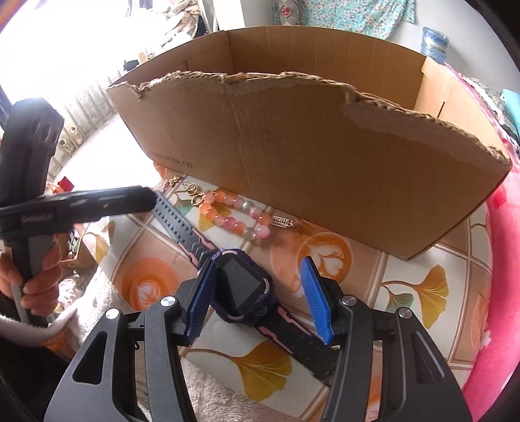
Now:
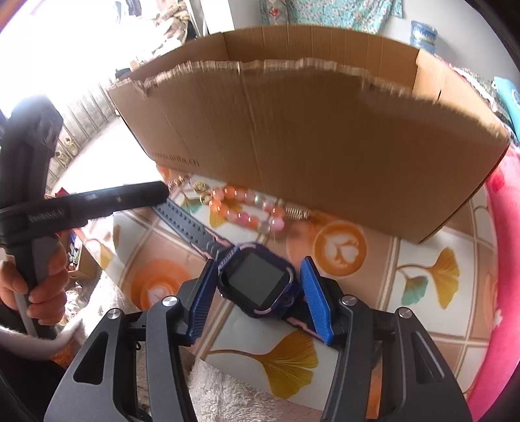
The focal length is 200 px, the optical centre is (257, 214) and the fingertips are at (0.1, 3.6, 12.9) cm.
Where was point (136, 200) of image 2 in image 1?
[122, 206]
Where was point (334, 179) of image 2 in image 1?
[320, 194]
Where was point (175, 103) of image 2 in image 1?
[167, 107]
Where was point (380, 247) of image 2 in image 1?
[366, 261]
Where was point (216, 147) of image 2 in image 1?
[207, 153]
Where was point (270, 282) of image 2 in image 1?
[247, 289]
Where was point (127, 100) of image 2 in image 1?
[124, 100]
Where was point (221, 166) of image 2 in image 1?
[212, 170]
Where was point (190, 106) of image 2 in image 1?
[180, 112]
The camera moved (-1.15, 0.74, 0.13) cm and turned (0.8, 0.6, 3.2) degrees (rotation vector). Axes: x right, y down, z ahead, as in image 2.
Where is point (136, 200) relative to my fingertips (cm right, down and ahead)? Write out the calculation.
Match in image 1: (122, 206)
Lens distortion: too large to triangulate
Estimated depth ≈ 11.8 cm
Right of the camera ≈ -8.3 cm
Down from the camera ≈ -0.9 cm
Offset = (right, down, depth) - fingertips = (-8.3, -0.9, 11.8) - (0.1, 3.6, 12.9) = (-8.4, -4.5, -1.1) cm
If I closed now, would that point be between the fingertips? no
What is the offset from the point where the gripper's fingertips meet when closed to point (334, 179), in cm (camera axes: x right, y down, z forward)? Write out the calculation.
Match in image 1: (320, 194)
Lens distortion: too large to triangulate
Estimated depth ≈ 11.4 cm
Right of the camera ≈ 4.7 cm
Down from the camera ≈ -2.1 cm
Offset = (right, down, depth) - fingertips = (4.7, -2.1, 11.4) - (0.1, 3.6, 12.9) = (4.6, -5.7, -1.5) cm
If I closed now, would that point be between the fingertips? no
